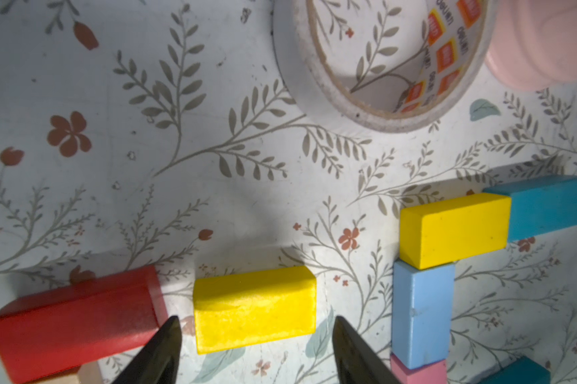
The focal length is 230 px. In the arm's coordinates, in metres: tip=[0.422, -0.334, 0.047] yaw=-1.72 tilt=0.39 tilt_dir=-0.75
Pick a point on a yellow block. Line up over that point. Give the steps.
Yellow block: pixel (254, 310)
Going straight down, the gripper lands at: (250, 312)
Error right in the picture ~ 0.002 m
Error up in the picture ~ 0.001 m
Picture right, in the arm's axes = (cos(yaw), sin(yaw)) = (cos(-1.72), sin(-1.72)) = (-0.149, -0.989)
Picture up, in the arm's axes = (-sin(yaw), cos(yaw)) = (0.989, -0.149)
Move = error right * picture right + error up * picture up = 0.002 * (-0.149, -0.989) + 0.001 * (0.989, -0.149) = (0.001, -0.002) m
Goal = tip + move = (0.422, -0.334) + (0.001, -0.002) = (0.423, -0.336) m
Distance to move = sqrt(0.001**2 + (-0.002)**2) = 0.002 m
Lined up to begin with (within 0.02 m)? 0.002 < 0.02, so yes
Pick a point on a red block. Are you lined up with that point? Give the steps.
Red block: pixel (73, 330)
Going straight down, the gripper lands at: (250, 312)
Error right in the picture ~ -0.073 m
Error up in the picture ~ 0.001 m
Picture right, in the arm's axes = (cos(yaw), sin(yaw)) = (cos(-1.72), sin(-1.72)) = (-0.149, -0.989)
Picture up, in the arm's axes = (-sin(yaw), cos(yaw)) = (0.989, -0.149)
Move = error right * picture right + error up * picture up = -0.073 * (-0.149, -0.989) + 0.001 * (0.989, -0.149) = (0.012, 0.072) m
Goal = tip + move = (0.422, -0.334) + (0.012, 0.072) = (0.434, -0.262) m
Distance to move = sqrt(0.012**2 + 0.072**2) = 0.073 m
Lined up (within 0.02 m)? 0.073 >= 0.02, so no
